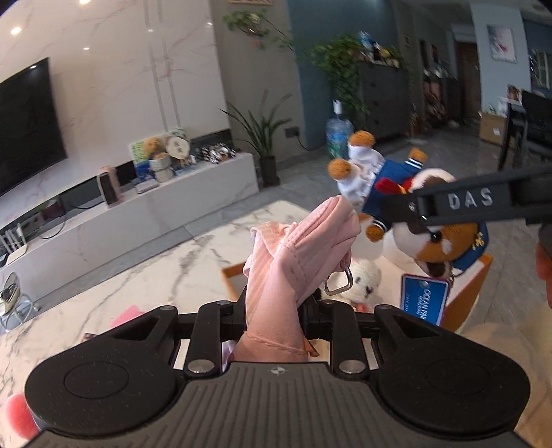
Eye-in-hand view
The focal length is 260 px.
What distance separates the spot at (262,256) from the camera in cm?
11
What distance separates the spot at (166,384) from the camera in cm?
5
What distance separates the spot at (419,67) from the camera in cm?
328
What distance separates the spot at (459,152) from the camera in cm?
232
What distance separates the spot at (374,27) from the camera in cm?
237
